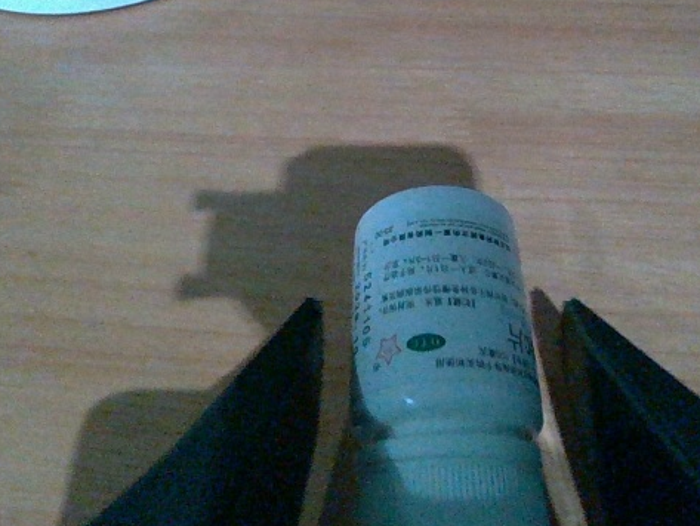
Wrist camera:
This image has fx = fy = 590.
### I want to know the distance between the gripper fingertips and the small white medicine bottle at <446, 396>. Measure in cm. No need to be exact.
2

